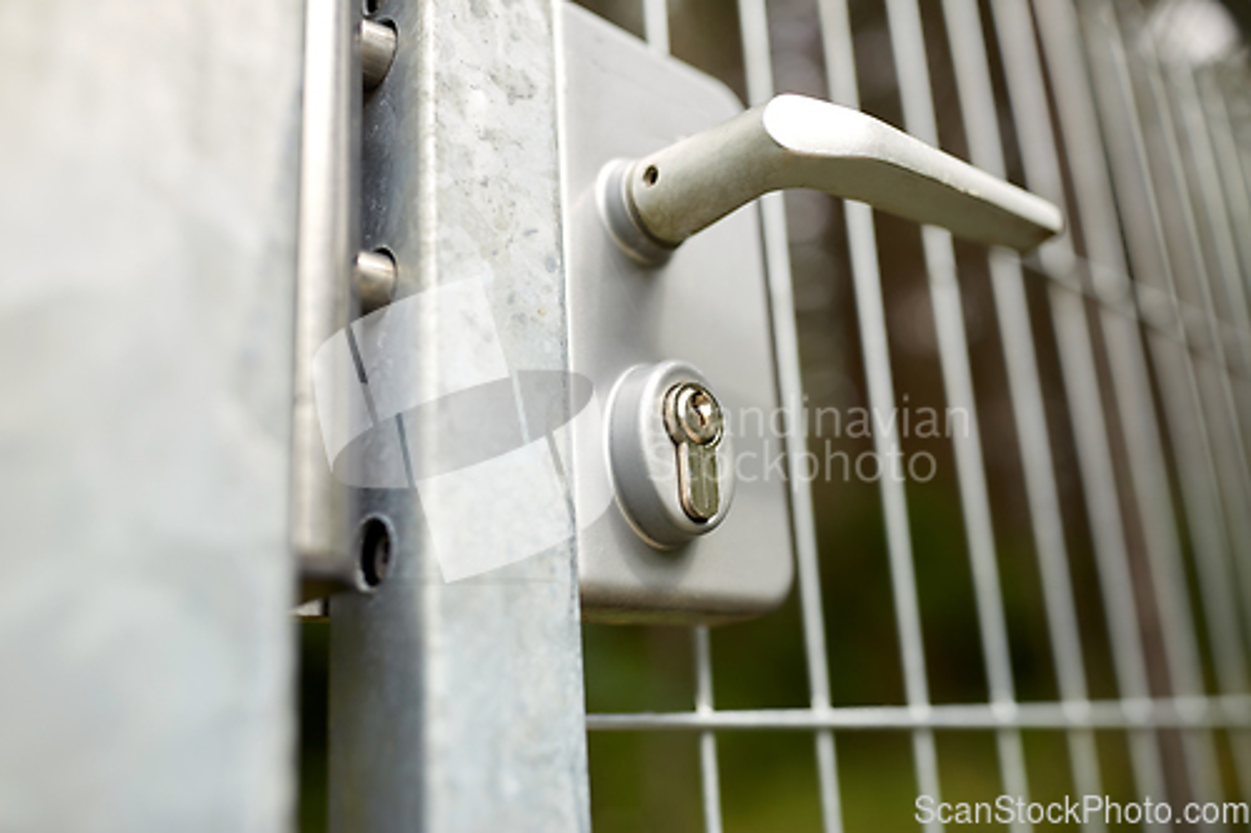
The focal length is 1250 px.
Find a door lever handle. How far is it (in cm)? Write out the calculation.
Location: (821, 166)
Opposite edges: (601, 176), (1062, 216)
Apparent size = sqrt((1062 - 601)**2 + (216 - 176)**2) = 463 px
True size ~ 12.6 cm
Distance = focal length * true size / apparent size = 1250 * 12.6 / 463 = 34.0 cm
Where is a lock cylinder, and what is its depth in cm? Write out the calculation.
Location: (669, 454)
Opposite edges: (659, 363), (681, 544)
Apparent size = sqrt((681 - 659)**2 + (544 - 363)**2) = 182 px
True size ~ 5.1 cm
Distance = focal length * true size / apparent size = 1250 * 5.1 / 182 = 35.0 cm
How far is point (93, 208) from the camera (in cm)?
22.4
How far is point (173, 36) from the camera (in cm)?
23.7
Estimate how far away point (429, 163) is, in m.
0.300
